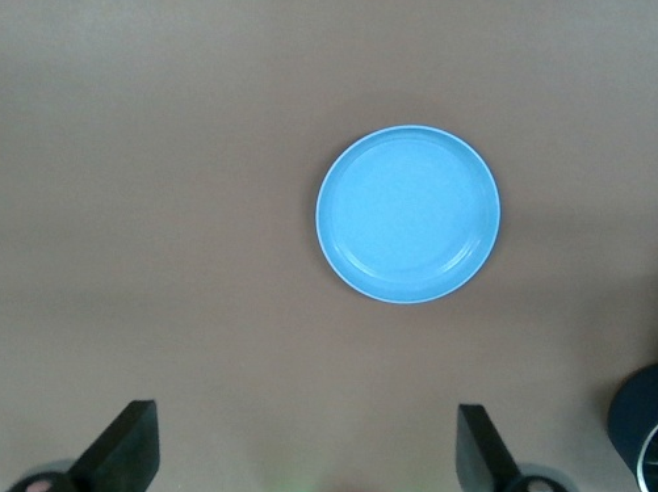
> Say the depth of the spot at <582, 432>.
Maybe 64.8 centimetres.
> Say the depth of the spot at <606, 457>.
Maybe 65.8 centimetres.
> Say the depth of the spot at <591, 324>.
Maybe 60.3 centimetres.
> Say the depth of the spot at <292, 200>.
Maybe 57.3 centimetres.
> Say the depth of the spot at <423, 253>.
Maybe 57.9 centimetres.
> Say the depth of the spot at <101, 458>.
Maybe 12.0 centimetres.
